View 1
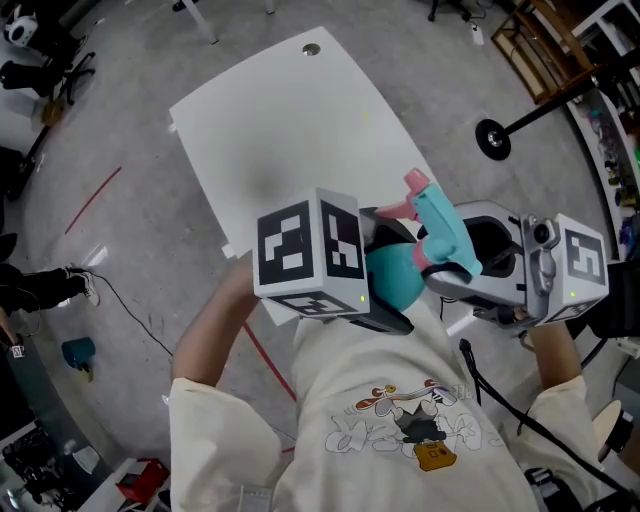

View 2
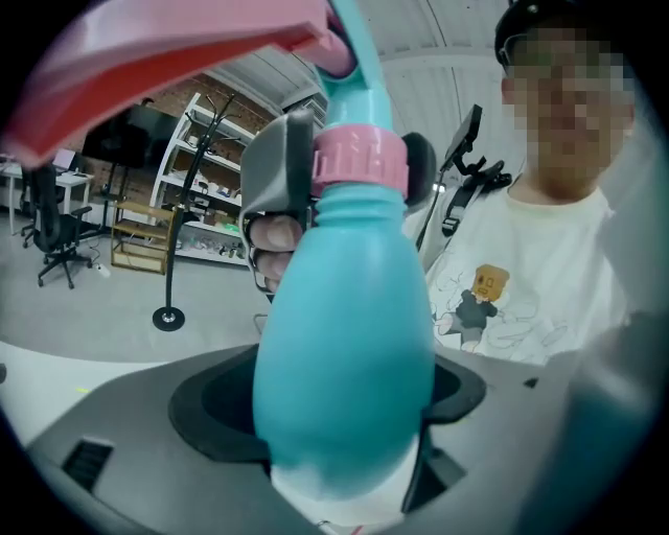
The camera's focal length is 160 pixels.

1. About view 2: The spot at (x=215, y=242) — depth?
211 cm
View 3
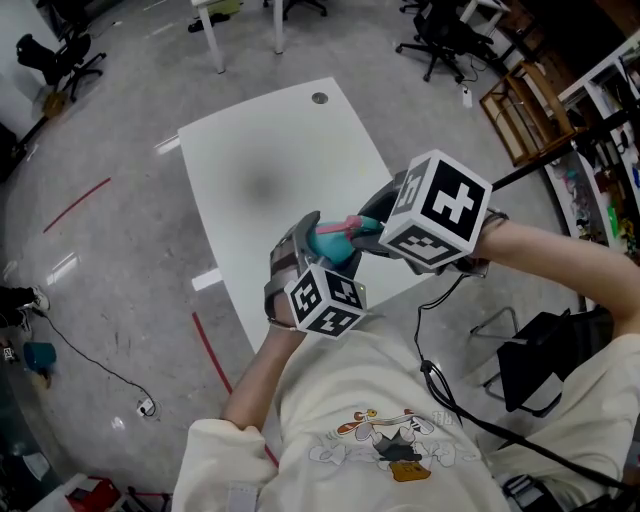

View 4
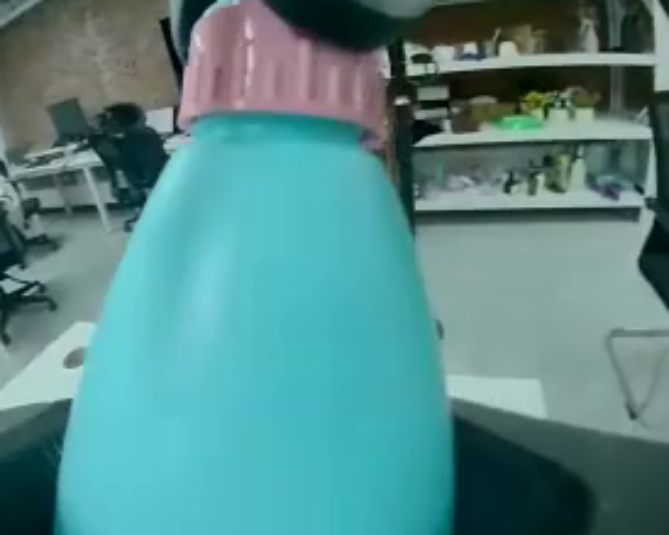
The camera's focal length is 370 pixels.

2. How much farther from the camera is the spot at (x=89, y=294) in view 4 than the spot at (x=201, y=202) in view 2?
41 cm
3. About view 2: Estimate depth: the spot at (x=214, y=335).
120 cm
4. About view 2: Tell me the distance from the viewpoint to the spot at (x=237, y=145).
185 cm
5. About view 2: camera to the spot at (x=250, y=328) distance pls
153 cm
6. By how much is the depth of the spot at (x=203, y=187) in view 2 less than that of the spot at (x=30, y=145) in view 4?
197 cm
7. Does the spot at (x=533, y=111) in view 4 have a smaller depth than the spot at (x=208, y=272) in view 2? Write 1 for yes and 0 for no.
0
